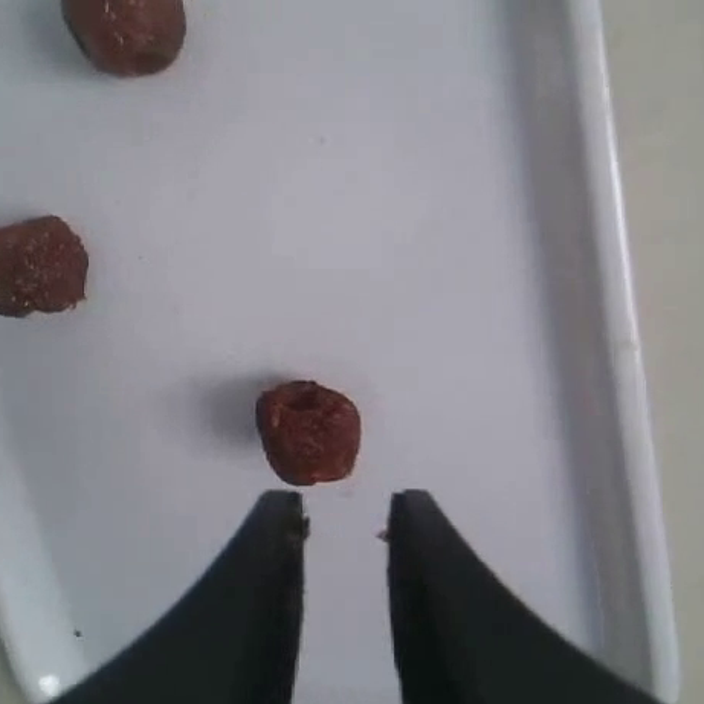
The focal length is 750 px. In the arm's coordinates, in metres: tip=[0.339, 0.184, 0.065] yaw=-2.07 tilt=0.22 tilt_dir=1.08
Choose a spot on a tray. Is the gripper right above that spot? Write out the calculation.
Tray: pixel (468, 229)
Spot straight below the gripper: (412, 369)
Gap right in the image: about 0.011 m
Gap up in the image: about 0.036 m
Image right, in the arm's axes = (cos(yaw), sin(yaw)) = (cos(-2.07), sin(-2.07)) = (-0.479, -0.878)
Image up, in the arm's axes = (-sin(yaw), cos(yaw)) = (0.878, -0.479)
Move = gap right * image right + gap up * image up = 0.011 * (-0.479, -0.878) + 0.036 * (0.878, -0.479) = (0.026, -0.027) m
New position = tip + move = (0.339, 0.184) + (0.026, -0.027) = (0.365, 0.157) m
Length of the move = sqrt(0.026^2 + (-0.027)^2) = 0.037 m
Lined up (within 0.02 m)? 0.037 >= 0.02, so no
